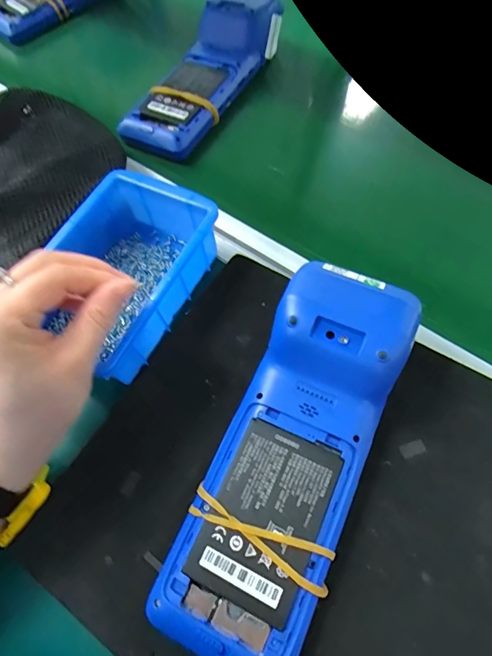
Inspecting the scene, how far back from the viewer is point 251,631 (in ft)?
0.67

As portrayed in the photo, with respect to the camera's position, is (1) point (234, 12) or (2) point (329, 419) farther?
(1) point (234, 12)

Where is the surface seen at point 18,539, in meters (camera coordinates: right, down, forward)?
(-0.131, 0.122, 0.235)

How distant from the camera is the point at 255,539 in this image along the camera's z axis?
21.7 cm

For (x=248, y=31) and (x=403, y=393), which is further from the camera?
(x=248, y=31)

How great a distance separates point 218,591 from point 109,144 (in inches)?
13.46

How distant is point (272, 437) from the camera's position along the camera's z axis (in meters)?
0.24

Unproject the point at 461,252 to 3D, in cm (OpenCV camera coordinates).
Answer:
(46.5, -16.2, 86.6)

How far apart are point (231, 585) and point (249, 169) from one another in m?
0.69

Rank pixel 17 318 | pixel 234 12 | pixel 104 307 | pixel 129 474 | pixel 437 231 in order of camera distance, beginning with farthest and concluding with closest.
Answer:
pixel 437 231
pixel 234 12
pixel 129 474
pixel 104 307
pixel 17 318

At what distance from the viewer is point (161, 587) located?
217 mm

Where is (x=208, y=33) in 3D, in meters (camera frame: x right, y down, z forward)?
(-0.041, -0.323, 0.438)

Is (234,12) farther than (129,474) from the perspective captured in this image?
Yes

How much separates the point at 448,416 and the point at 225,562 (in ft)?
0.53

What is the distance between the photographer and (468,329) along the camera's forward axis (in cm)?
88.1

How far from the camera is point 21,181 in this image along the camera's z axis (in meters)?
0.31

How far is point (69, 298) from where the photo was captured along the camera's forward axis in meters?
0.22

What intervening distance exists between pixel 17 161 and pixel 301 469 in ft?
1.04

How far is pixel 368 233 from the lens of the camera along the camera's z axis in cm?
89.0

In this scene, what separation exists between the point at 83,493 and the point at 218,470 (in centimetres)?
8.7

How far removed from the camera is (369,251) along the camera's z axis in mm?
908

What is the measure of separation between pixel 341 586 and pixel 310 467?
0.210ft

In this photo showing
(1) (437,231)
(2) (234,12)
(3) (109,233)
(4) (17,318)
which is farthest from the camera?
(1) (437,231)
